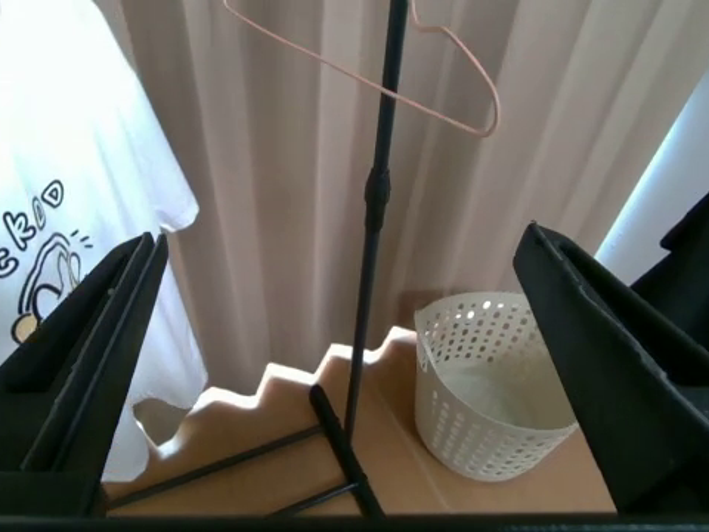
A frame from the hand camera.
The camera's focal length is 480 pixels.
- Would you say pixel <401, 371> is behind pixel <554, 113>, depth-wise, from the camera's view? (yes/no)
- yes
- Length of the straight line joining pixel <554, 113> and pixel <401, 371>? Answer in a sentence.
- In the real scene, pixel <554, 113> and pixel <401, 371> are separated by 797mm, point to point.
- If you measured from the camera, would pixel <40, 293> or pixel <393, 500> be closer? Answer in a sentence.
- For pixel <40, 293> versus pixel <393, 500>, closer to the camera is pixel <40, 293>.
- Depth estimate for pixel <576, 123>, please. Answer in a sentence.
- Seen from the camera, pixel <576, 123> lies at a depth of 1182mm.
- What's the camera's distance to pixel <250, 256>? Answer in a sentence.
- The camera sees pixel <250, 256> at a depth of 999mm.
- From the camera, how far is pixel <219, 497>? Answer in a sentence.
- From the lens, pixel <219, 497> is about 1130mm away.
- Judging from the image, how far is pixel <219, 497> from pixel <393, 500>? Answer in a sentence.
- A straight line from pixel <219, 497> to pixel <393, 500> would be 417mm long.
